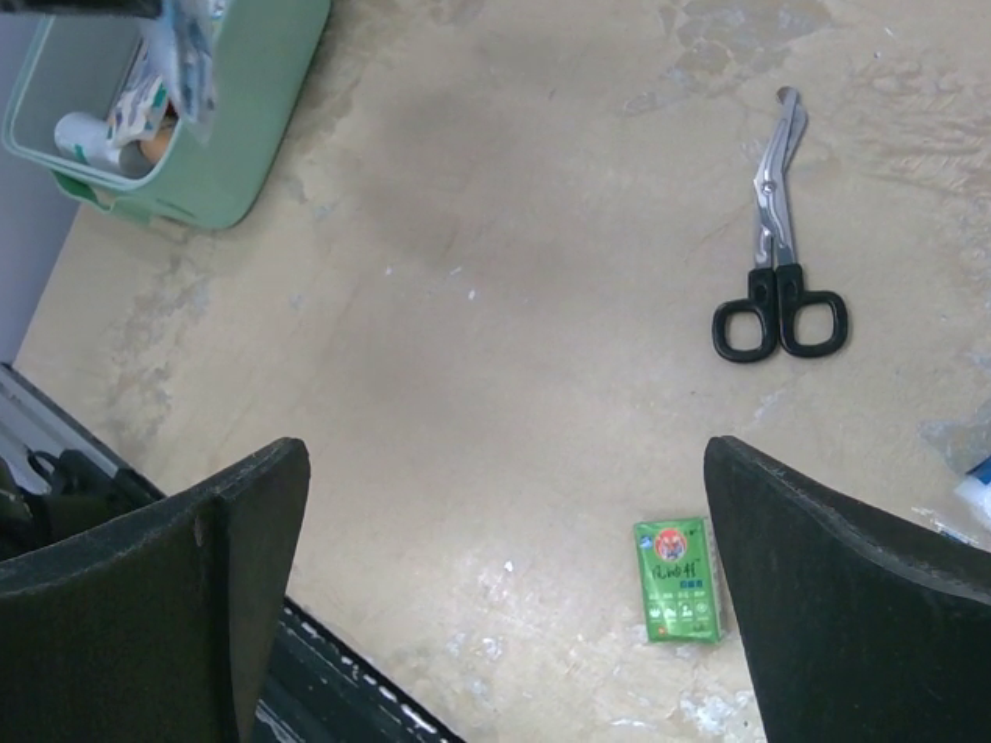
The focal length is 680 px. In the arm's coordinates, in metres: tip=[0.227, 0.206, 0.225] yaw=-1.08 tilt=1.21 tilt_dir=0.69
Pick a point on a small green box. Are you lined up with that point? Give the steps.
Small green box: at (671, 547)
Spot straight below the gripper: (718, 508)
Offset right in the picture ≈ -0.020 m
Offset up in the picture ≈ -0.019 m
Picture right, in the arm's axes = (cos(yaw), sin(yaw)) = (cos(-1.08), sin(-1.08)) = (0.471, -0.882)
Picture up, in the arm's axes = (-sin(yaw), cos(yaw)) = (0.882, 0.471)
Move = offset right × picture right + offset up × picture up = -0.020 × (0.471, -0.882) + (-0.019) × (0.882, 0.471) = (-0.026, 0.009) m
Goal = tip + move = (0.227, 0.206) + (-0.026, 0.009) = (0.201, 0.215) m
Length of the move = √((-0.026)² + 0.009²) = 0.028 m
Lined up (within 0.02 m)? 0.028 ≥ 0.02, so no
